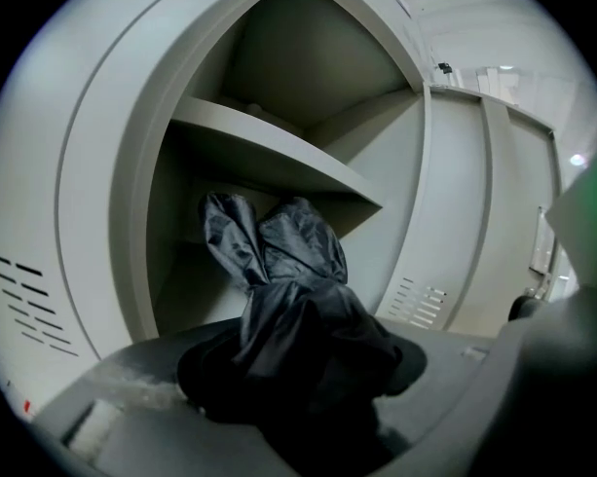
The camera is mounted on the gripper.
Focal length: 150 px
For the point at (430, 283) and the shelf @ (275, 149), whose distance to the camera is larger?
the point at (430, 283)
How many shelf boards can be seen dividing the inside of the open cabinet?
There is one shelf board dividing the inside of the cabinet.
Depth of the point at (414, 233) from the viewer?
16.7 centimetres
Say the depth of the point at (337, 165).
14.6 centimetres
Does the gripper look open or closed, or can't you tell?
It's hard to tell, because dark, shiny material covers the middle of the view where its jaws would be.
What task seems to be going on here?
Reaching into a metal locker or cabinet
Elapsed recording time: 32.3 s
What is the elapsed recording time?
The elapsed recording time is 32.3 s.
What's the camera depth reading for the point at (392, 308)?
17.8 centimetres
